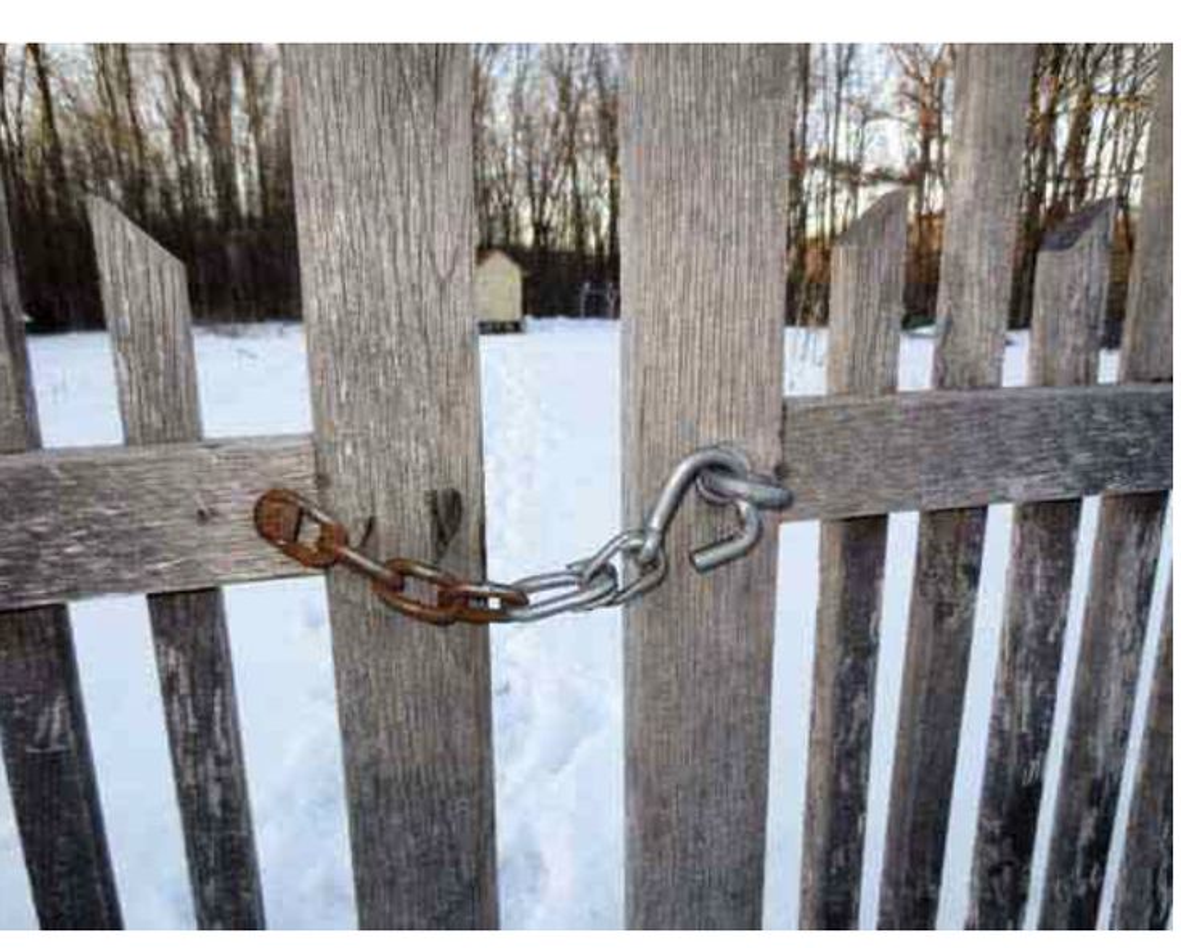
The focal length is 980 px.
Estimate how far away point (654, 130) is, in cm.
61.2
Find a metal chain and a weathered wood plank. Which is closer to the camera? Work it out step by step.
Metal chain: pixel (543, 590), depth ~ 58.6 cm
Weathered wood plank: pixel (963, 527), depth ~ 77.0 cm
Compare the depths: 58.6 < 77.0
Closer: metal chain
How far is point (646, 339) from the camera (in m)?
0.640
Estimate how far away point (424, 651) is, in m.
0.666
